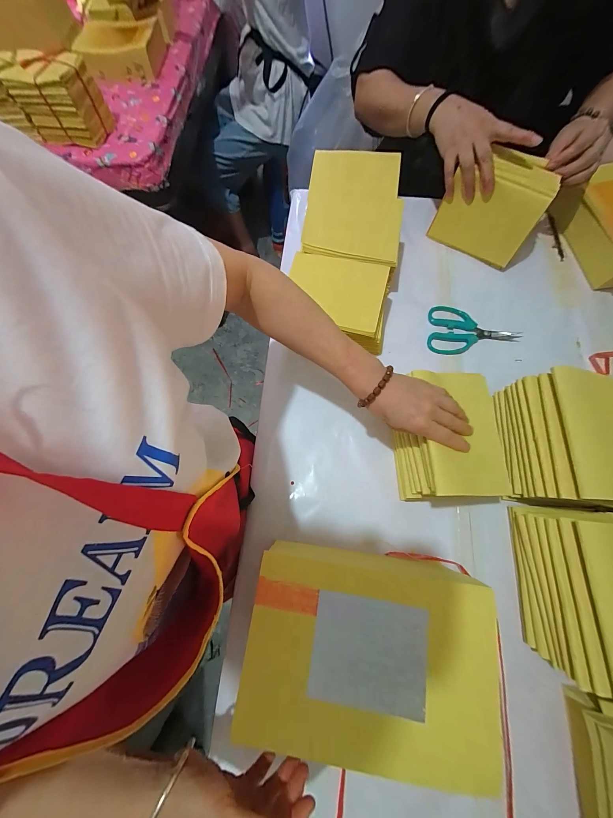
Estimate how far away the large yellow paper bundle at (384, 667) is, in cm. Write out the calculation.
Edges: (244, 651), (501, 698)
Actual size across the line of sight ≈ 29.0 cm
Apparent size = sqrt((501 - 244)^2 + (698 - 651)^2) = 261 px
Focal length ≈ 290 px
Distance from the camera = focal length * actual size / apparent size = 290 * 29.0 / 261 = 32.2 cm
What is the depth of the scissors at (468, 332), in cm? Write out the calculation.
Edges: (429, 333), (521, 337)
Actual size across the line of sight ≈ 16.1 cm
Apparent size = sqrt((521 - 429)^2 + (337 - 333)^2) = 92 px
Distance from the camera = focal length * actual size / apparent size = 290 * 16.1 / 92 = 50.8 cm
